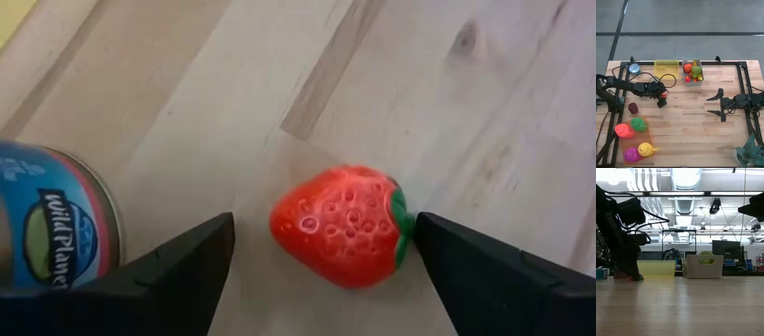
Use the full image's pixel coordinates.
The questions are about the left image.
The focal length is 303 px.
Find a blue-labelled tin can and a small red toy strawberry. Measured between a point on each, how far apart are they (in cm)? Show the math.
Blue-labelled tin can: at (51, 229), depth ≈ 8.4 cm
Small red toy strawberry: at (340, 224), depth ≈ 9.2 cm
Gap in the image plane ≈ 8.2 cm
Depth gap = 9.2 - 8.4 = 0.8 cm
Distance = sqrt(gap in the image plane^2 + depth gap^2) = sqrt(8.2^2 + 0.8^2) = 8.2 cm
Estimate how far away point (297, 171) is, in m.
0.11
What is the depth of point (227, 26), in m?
0.12
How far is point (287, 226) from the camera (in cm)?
9.6
